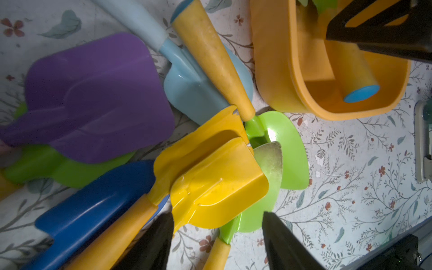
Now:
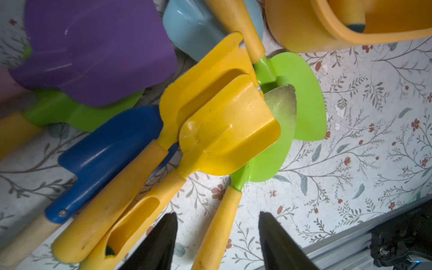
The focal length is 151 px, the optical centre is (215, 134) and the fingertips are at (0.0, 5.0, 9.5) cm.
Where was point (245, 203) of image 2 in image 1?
[233, 254]
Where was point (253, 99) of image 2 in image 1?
[244, 157]
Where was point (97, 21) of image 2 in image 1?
[102, 85]
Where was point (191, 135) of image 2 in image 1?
[183, 187]
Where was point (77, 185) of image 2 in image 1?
[52, 248]
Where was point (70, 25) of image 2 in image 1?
[74, 86]
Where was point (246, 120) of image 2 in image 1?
[237, 174]
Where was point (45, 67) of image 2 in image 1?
[40, 125]
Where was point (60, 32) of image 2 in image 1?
[63, 92]
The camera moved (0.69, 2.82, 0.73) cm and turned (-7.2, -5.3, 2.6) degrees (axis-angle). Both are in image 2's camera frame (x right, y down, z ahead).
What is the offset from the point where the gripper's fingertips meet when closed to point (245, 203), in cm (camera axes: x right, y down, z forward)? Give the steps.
Match in image 1: (233, 254)
Lens distortion: small, but non-square pixels can throw off triangulation
Depth ≈ 17.2 cm
Right of the camera ≈ 3.4 cm
Down from the camera ≈ 7.3 cm
From the fingertips = (right, down, depth) - fingertips = (3.4, 7.3, 17.2) - (0.0, 5.0, 9.5) = (3.4, 2.3, 7.7) cm
Would closing now pinch that exact spot? no
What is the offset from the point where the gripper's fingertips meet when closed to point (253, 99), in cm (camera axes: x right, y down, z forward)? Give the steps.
Match in image 1: (244, 157)
Lens distortion: small, but non-square pixels can throw off triangulation
Depth ≈ 13.0 cm
Right of the camera ≈ 3.3 cm
Down from the camera ≈ -2.8 cm
From the fingertips = (right, down, depth) - fingertips = (3.3, -2.8, 13.0) - (0.0, 5.0, 9.5) = (3.3, -7.8, 3.5) cm
Would closing now pinch that exact spot? no
